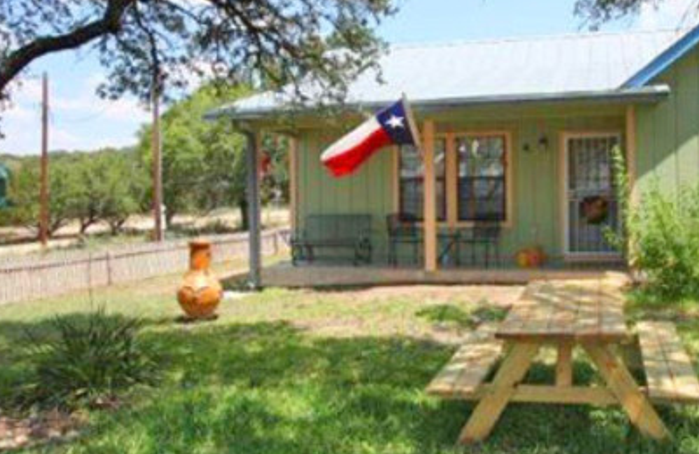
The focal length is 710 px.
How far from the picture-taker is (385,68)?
13814 millimetres

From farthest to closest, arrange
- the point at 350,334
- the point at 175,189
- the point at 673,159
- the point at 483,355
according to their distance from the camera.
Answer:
1. the point at 175,189
2. the point at 673,159
3. the point at 350,334
4. the point at 483,355

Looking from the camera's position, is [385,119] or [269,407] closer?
[269,407]

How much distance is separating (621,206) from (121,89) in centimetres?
662

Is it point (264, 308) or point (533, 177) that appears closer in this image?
point (264, 308)

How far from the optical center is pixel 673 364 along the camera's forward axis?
4286mm

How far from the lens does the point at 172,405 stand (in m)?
5.24

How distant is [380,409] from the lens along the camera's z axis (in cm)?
488

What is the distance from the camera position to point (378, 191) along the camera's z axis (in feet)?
42.9

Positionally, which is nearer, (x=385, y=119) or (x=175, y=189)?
(x=385, y=119)

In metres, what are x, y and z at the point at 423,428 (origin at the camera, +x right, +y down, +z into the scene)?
(0.48, 1.25, 4.43)

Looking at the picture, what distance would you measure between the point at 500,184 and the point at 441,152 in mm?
1201

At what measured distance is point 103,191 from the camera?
123ft

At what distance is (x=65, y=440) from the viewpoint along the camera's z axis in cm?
480

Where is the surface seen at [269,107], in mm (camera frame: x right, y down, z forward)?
(-1182, -1869, 11318)

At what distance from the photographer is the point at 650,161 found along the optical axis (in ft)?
32.7

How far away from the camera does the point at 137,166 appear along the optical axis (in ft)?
127

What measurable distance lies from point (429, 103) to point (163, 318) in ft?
15.7

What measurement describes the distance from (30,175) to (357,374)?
3824cm

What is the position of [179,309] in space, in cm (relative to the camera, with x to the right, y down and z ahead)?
(-230, 115, 1037)

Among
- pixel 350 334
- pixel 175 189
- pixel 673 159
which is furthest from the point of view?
pixel 175 189

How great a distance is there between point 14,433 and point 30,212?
3841 centimetres

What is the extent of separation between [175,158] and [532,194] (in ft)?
82.1
